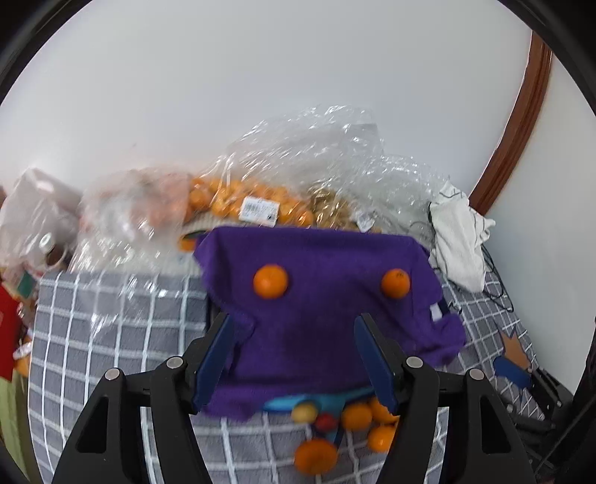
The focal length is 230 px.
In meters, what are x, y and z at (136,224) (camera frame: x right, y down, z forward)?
(-0.205, -0.044, 0.244)

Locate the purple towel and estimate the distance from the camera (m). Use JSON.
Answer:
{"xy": [320, 320], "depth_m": 0.268}

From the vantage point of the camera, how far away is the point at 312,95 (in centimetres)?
31.1

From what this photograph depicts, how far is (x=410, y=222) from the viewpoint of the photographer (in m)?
0.436

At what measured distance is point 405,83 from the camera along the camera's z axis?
0.296 m

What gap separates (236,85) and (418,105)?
346mm

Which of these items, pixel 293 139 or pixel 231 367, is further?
pixel 293 139

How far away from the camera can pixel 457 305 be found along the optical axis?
1.060ft

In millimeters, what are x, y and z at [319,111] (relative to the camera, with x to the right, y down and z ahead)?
(40, -241, 317)

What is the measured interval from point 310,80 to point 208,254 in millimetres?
313

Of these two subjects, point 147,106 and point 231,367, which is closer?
point 231,367

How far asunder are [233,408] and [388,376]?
16.4cm

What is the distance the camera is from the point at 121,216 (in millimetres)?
235

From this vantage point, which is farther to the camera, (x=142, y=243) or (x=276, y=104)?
(x=276, y=104)

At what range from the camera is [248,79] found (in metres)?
0.273

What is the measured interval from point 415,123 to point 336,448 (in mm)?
547

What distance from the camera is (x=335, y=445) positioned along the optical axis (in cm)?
17.7

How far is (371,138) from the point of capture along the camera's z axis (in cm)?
36.8
